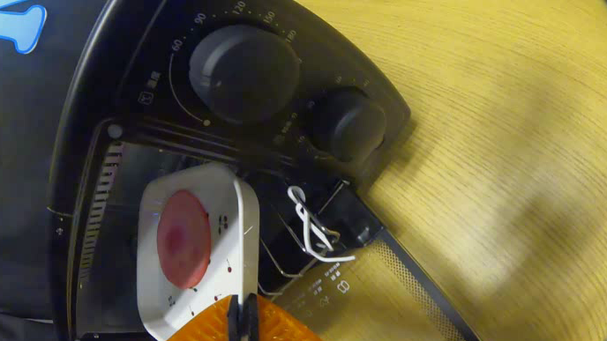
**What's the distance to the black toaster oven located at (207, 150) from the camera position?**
Looks like 107 mm.

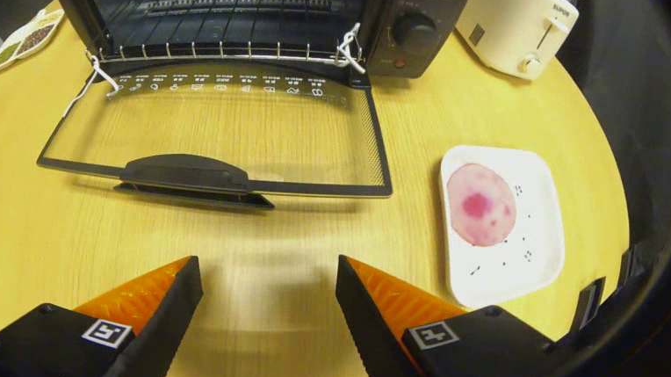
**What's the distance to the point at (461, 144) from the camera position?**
Looks like 262 mm.

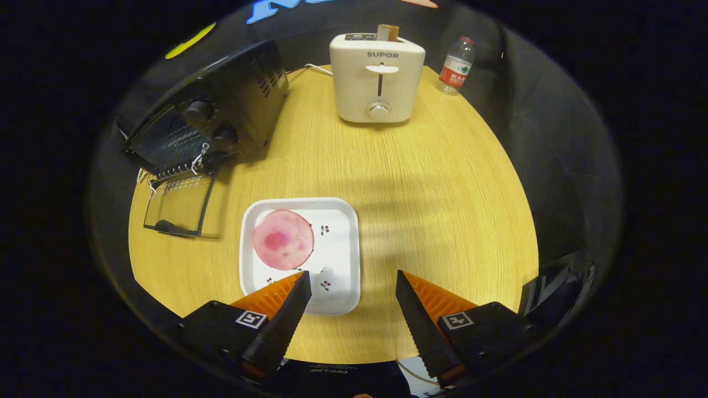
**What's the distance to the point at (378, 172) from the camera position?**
Looks like 240 mm.

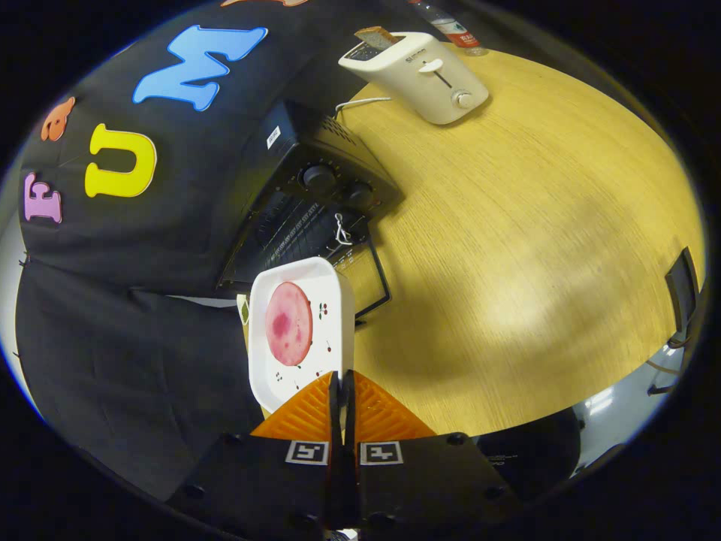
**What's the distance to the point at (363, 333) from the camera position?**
Looks like 369 mm.

